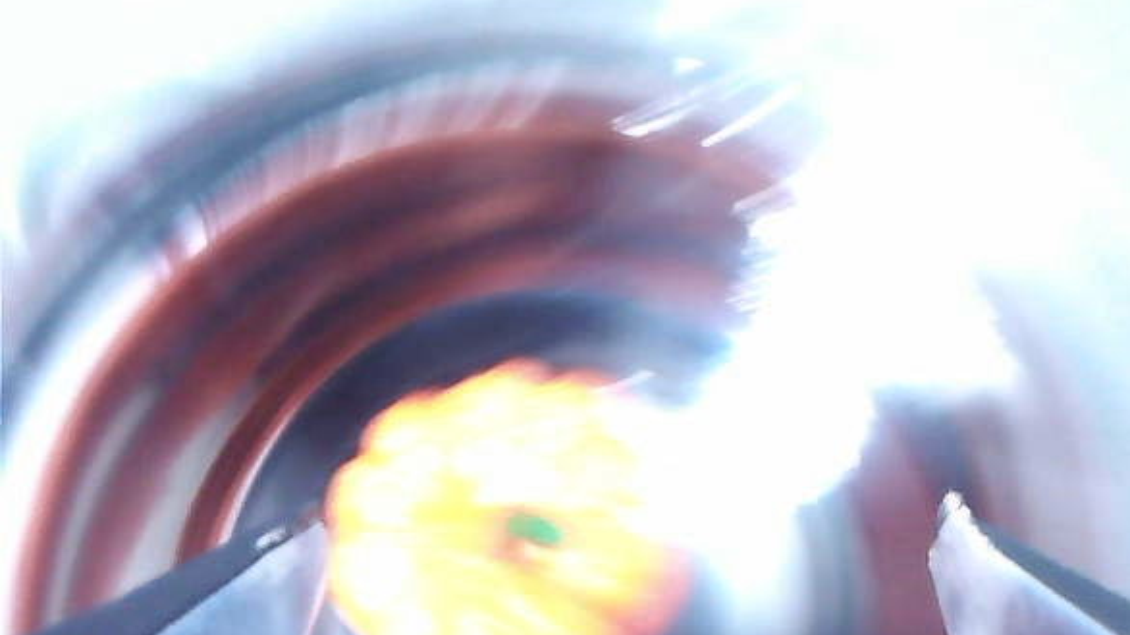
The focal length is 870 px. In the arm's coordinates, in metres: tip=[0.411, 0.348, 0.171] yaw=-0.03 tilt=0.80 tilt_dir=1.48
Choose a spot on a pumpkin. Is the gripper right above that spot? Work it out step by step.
Pumpkin: pixel (498, 576)
Where the gripper would land: (608, 603)
Gap right in the image: about -0.025 m
Gap up in the image: about 0.005 m
Image right, in the arm's axes = (cos(yaw), sin(yaw)) = (cos(-0.03), sin(-0.03)) = (1.000, -0.030)
Image up, in the arm's axes = (-sin(yaw), cos(yaw)) = (0.030, 1.000)
Move = gap right * image right + gap up * image up = -0.025 * (1.000, -0.030) + 0.005 * (0.030, 1.000) = (-0.025, 0.006) m
Target = tip + move = (0.411, 0.348) + (-0.025, 0.006) = (0.386, 0.354) m
Distance to move = sqrt((-0.025)^2 + 0.006^2) = 0.026 m
Lined up (within 0.02 m)? 0.026 >= 0.02, so no
